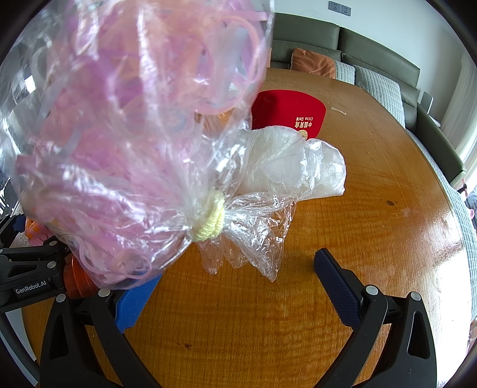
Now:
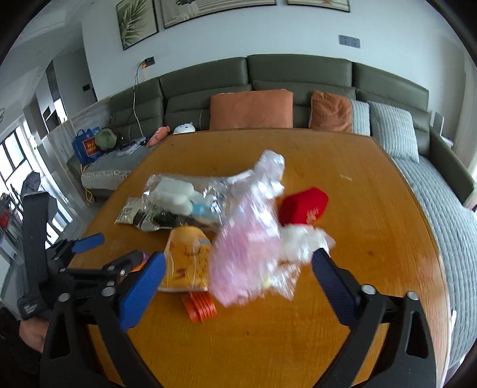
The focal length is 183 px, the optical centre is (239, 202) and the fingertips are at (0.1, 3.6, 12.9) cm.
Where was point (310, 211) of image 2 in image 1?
[300, 118]
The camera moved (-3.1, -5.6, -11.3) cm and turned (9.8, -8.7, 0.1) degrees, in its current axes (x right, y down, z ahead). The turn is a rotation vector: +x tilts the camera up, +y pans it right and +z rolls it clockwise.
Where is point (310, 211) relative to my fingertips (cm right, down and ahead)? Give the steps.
Match in image 1: (300, 118)
Lens distortion: too large to triangulate
Depth by eye ≈ 23.6 cm
Right of the camera ≈ 9.7 cm
Down from the camera ≈ 1.2 cm
Offset = (right, down, depth) - fingertips = (9.7, 1.2, 23.6) - (0.1, 3.6, 12.9) = (9.6, -2.4, 10.7) cm
Between the fingers? no
